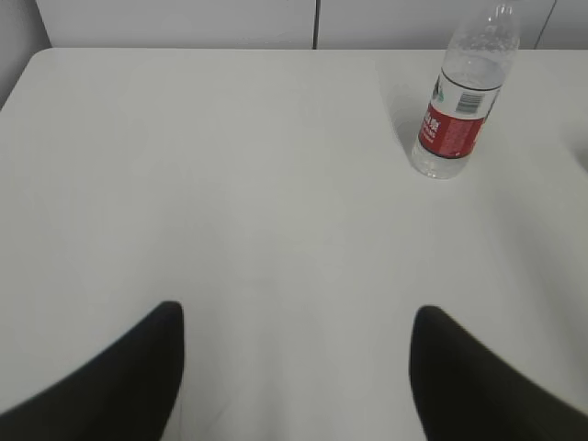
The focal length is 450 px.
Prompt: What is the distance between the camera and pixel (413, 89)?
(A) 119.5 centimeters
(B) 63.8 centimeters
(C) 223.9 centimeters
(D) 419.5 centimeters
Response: (B) 63.8 centimeters

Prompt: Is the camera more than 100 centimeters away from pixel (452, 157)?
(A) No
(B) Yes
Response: (A) No

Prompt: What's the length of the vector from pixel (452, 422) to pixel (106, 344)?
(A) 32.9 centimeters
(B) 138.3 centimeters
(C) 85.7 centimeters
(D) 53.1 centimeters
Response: (A) 32.9 centimeters

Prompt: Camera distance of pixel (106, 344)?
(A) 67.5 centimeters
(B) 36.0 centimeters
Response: (B) 36.0 centimeters

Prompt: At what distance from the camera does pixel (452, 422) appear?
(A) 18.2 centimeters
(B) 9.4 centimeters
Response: (B) 9.4 centimeters

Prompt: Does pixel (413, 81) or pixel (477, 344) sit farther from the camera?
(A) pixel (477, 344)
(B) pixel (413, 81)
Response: (B) pixel (413, 81)

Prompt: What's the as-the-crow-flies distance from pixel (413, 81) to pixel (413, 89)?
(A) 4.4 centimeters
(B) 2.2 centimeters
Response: (B) 2.2 centimeters

